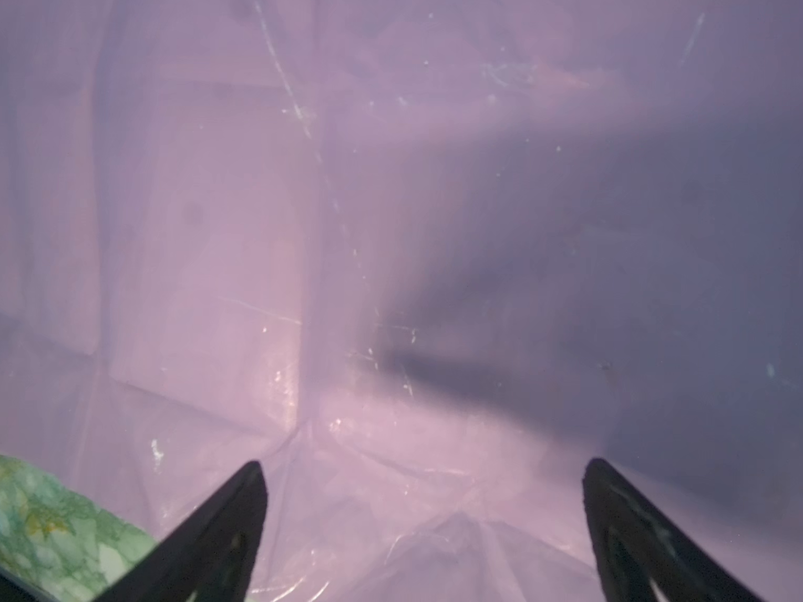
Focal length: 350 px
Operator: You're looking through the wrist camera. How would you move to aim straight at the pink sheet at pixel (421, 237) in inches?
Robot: Right by 0.0 inches, up by 1.8 inches.
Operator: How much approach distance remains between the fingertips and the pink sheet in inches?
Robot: Approximately 1.9 inches.
